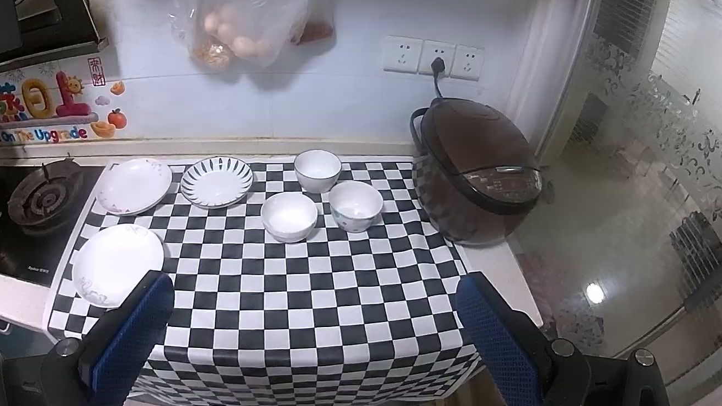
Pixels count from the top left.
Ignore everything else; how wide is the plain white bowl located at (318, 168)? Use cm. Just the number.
10.9

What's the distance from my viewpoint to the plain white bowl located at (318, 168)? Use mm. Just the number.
842

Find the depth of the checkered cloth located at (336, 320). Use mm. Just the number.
589

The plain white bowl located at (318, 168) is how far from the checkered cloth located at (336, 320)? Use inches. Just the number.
15.0

